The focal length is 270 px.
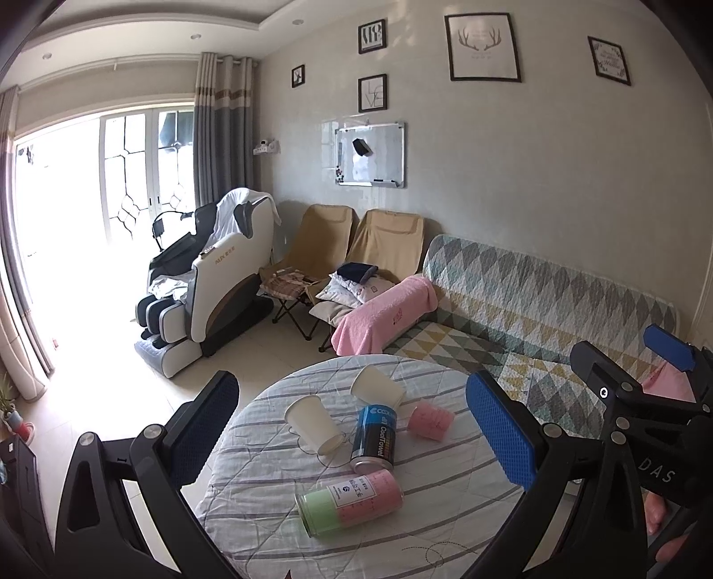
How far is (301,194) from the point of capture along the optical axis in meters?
2.280

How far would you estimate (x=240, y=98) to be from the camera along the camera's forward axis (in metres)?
2.069

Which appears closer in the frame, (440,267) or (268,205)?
(440,267)

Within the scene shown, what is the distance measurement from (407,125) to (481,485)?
178.7 cm

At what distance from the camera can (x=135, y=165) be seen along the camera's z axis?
1.750 meters

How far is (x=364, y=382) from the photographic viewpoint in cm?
48.5

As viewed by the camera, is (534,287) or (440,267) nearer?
(534,287)

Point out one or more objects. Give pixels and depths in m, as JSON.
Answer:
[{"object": "patterned sofa", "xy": [535, 312], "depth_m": 1.128}, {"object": "pink towel", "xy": [383, 316], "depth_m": 1.156}, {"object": "striped cloth", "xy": [268, 495], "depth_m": 0.314}, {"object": "massage chair", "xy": [214, 281], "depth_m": 1.597}, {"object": "pink-and-green can", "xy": [350, 501], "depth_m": 0.266}, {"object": "blue can", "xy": [374, 439], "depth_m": 0.365}]

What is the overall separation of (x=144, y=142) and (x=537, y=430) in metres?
2.952

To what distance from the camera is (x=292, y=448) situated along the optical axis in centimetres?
40.3

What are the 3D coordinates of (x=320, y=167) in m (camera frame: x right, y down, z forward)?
(-0.238, -1.009, 2.043)

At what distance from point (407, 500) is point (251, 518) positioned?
22.8cm

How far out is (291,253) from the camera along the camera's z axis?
2.262 meters

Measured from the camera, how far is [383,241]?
5.809ft

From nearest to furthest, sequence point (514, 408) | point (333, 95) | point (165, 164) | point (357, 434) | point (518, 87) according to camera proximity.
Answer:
1. point (514, 408)
2. point (357, 434)
3. point (518, 87)
4. point (333, 95)
5. point (165, 164)

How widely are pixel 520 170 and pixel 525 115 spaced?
329 mm

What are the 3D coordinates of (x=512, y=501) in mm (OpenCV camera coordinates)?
(250, 321, 271)

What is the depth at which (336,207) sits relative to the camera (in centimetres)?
205.0
